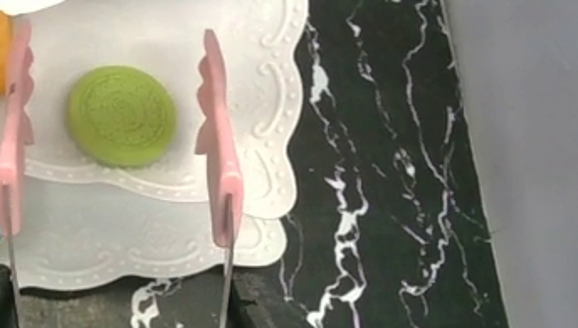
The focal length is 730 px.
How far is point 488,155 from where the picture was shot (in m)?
0.547

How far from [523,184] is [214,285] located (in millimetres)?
237

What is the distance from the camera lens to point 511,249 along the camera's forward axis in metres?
0.529

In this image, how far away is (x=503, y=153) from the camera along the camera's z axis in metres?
0.548

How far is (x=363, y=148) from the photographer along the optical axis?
502mm

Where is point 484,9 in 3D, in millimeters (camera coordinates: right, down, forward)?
(139, -112, 576)

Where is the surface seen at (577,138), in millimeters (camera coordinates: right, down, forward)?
(178, -15, 502)

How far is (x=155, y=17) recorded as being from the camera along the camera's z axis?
1.004ft

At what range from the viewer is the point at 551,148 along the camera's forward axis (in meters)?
0.521

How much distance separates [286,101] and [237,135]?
28 millimetres

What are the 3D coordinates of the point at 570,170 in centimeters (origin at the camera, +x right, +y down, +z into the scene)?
(17.6, 0.6, 50.7)

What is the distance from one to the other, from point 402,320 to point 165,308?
0.155 m

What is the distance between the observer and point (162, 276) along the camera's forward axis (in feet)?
1.327

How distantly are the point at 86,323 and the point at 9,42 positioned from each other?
17.9 centimetres

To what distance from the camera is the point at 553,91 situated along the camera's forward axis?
520 millimetres

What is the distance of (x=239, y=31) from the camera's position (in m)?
0.317

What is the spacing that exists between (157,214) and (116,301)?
55 millimetres

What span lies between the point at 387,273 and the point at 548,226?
11.9 centimetres
